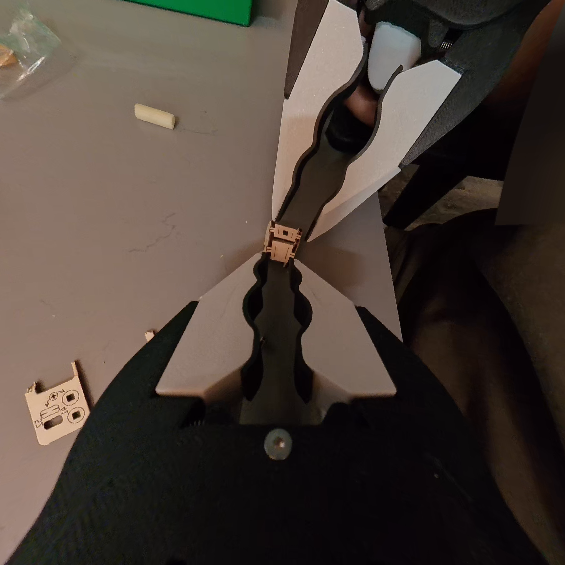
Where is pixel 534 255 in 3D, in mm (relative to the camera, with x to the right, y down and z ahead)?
(125, -13, 118)

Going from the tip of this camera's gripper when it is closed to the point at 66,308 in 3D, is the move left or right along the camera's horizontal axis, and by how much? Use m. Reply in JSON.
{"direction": "left", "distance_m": 0.120}

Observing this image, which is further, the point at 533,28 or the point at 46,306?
the point at 533,28

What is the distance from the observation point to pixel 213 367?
0.07 meters

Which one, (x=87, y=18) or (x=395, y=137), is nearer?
(x=395, y=137)

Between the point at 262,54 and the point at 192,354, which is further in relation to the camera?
the point at 262,54

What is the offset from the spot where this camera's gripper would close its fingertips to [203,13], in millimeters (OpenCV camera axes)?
(-72, -231, 64)

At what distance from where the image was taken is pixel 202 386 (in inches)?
2.57

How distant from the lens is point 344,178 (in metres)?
0.13

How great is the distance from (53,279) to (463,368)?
10.10 inches

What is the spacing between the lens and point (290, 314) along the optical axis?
0.16 metres

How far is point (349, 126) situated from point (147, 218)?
173 millimetres

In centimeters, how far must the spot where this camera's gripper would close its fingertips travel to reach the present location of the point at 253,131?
12.1

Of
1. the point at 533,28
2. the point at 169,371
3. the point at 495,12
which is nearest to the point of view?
the point at 169,371

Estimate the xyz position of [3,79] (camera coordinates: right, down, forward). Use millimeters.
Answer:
(-190, -138, 162)

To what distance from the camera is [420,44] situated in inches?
4.43

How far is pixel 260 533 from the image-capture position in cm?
3.9

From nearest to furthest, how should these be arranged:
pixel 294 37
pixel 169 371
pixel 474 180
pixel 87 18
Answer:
pixel 169 371 → pixel 294 37 → pixel 87 18 → pixel 474 180

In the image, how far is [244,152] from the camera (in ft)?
0.61

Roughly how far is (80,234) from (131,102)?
0.368ft

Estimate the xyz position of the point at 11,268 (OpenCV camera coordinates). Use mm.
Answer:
(-151, -8, 132)

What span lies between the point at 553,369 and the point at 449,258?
120mm

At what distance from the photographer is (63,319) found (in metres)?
0.13

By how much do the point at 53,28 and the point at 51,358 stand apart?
24.9cm

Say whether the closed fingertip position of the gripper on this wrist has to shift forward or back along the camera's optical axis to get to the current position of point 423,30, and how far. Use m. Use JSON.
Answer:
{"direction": "back", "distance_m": 0.047}

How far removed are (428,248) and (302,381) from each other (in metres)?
0.22

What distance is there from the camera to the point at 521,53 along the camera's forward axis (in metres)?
0.16
